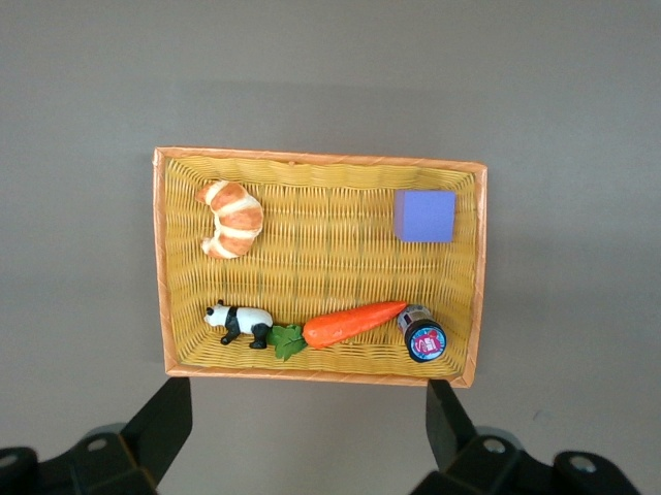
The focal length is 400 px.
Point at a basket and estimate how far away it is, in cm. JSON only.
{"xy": [326, 253], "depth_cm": 54.2}
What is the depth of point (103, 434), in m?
0.109
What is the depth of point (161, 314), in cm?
48.9
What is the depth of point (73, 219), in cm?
53.6
